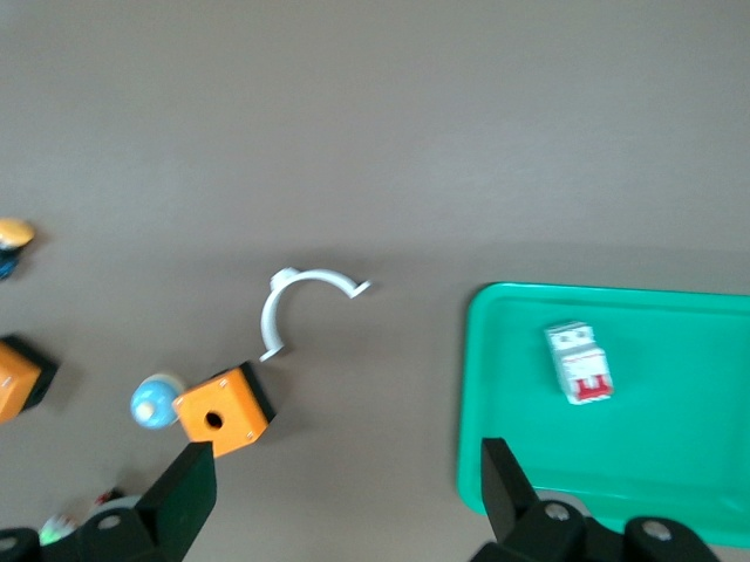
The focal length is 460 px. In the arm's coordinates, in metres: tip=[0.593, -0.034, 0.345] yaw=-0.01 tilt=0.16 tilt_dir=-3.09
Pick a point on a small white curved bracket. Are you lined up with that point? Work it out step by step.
Small white curved bracket: pixel (287, 275)
Going straight down, the gripper lands at: (414, 296)
Error right in the image ≈ -0.141 m
Error up in the image ≈ 0.025 m
Image right, in the arm's axes = (cos(yaw), sin(yaw)) = (cos(-0.01), sin(-0.01)) = (1.000, -0.010)
Image up, in the arm's axes = (-sin(yaw), cos(yaw)) = (0.010, 1.000)
Move = error right · image right + error up · image up = -0.141 · (1.000, -0.010) + 0.025 · (0.010, 1.000) = (-0.141, 0.026) m
New position = tip + move = (0.593, -0.034) + (-0.141, 0.026) = (0.452, -0.008) m
Distance to move = √((-0.141)² + 0.026²) = 0.143 m
Lined up (within 0.02 m)? 0.143 ≥ 0.02, so no
